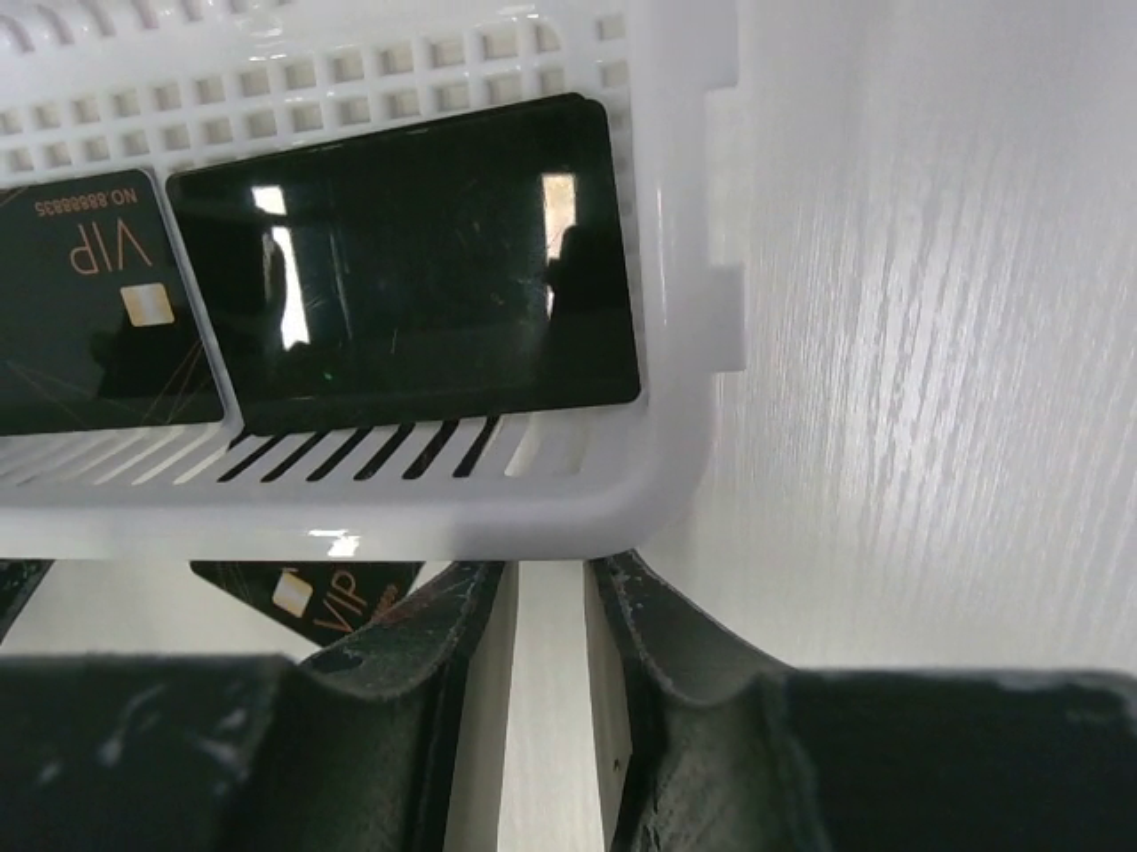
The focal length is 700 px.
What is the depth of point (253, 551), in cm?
12.1
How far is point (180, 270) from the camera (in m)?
0.142
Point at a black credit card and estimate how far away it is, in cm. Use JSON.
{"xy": [100, 341], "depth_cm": 15.3}
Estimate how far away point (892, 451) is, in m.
0.134
